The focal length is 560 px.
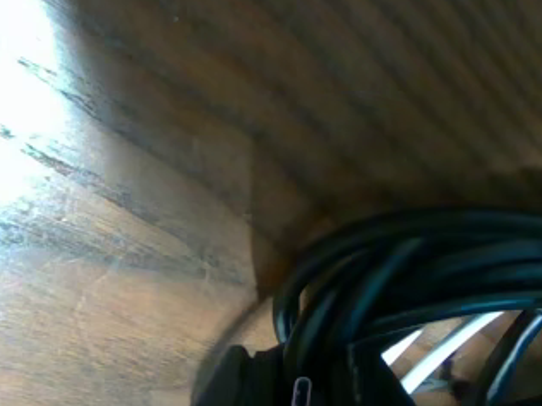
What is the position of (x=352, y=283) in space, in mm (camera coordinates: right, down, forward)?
(15, 14, 99)

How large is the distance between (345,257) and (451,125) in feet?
0.097

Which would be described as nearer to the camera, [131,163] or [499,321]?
[131,163]

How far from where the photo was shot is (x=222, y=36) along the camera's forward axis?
0.075 m

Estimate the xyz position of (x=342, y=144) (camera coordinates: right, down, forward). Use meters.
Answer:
(0.012, -0.009, 0.090)

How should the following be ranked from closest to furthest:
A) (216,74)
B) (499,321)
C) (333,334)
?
(216,74), (333,334), (499,321)

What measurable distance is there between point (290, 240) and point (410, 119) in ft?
0.101

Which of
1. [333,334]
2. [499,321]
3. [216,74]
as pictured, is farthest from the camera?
[499,321]

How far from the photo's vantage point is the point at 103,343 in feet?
0.363

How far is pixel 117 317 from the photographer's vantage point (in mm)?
107

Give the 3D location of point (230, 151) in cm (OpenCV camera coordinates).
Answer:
(-0.6, -0.8, 8.7)

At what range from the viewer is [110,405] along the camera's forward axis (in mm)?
125

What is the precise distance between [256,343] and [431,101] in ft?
0.206

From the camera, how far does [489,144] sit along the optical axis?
95mm

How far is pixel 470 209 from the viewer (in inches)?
3.84

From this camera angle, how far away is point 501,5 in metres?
0.078

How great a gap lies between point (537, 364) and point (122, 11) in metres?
0.132

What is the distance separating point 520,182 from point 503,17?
3.5 centimetres

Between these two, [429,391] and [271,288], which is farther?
[429,391]

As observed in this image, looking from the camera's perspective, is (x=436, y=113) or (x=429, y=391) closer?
(x=436, y=113)

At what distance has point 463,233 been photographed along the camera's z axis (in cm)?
9.8

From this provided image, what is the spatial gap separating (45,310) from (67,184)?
2.9 cm

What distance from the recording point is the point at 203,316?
111 millimetres
